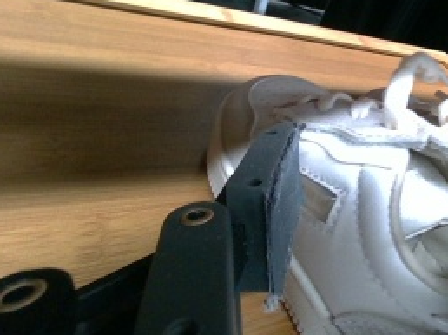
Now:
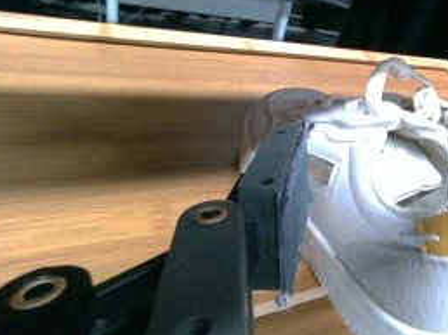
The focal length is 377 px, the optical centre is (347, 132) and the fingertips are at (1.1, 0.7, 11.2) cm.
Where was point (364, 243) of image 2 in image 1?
[375, 315]
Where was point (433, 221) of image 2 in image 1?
out of view
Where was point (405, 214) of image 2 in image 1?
[441, 288]
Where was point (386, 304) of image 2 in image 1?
out of view
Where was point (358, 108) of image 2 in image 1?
[370, 116]
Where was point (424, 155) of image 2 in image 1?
[443, 179]
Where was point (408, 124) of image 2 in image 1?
[435, 143]
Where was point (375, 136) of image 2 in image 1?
[395, 161]
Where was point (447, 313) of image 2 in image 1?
out of view
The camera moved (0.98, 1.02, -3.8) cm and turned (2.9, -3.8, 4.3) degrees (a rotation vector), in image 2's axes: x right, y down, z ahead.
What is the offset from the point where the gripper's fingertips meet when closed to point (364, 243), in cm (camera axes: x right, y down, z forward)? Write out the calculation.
Same point in image 1: (375, 315)
Lens distortion: small
Without the rotation = (375, 315) rotated by (-2.9, 3.8, -4.3) degrees = (416, 337)
Shift in y = 337 - 243 = 94 px
Pixels from centre = 337 - 132 = 205 px
Depth = (focal length × move down - pixels from centre × move ahead) / shift = (377 × 1.02 - 205 × (-3.8)) / 94 = (384.54 - (-779)) / 94 = 1163.54 / 94 = 12.4 cm
Right of the camera = (x - centre x) × depth / focal length = (364 - 347) × 12.4 / 377 = 0.6 cm
Down from the camera = (y - centre y) × depth / focal length = (243 - 132) × 12.4 / 377 = 3.7 cm
Offset = (right, down, depth) - fingertips = (0.6, 3.7, 12.4) - (1.1, 0.7, 11.2) = (-0.5, 3.0, 1.2) cm
Would the fingertips close on that exact spot? no
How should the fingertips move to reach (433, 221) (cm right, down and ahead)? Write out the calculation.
Same point in image 1: out of view, so can't triangulate
Depth by eye ≈ 9.8 cm
Right of the camera = (x - centre x) × depth / focal length = (433 - 347) × 9.8 / 377 = 2.2 cm
Down from the camera = (y - centre y) × depth / focal length = (221 - 132) × 9.8 / 377 = 2.3 cm
Offset = (right, down, depth) - fingertips = (2.2, 2.3, 9.8) - (1.1, 0.7, 11.2) = (1.1, 1.6, -1.4) cm
Would the fingertips close on that exact spot? maybe
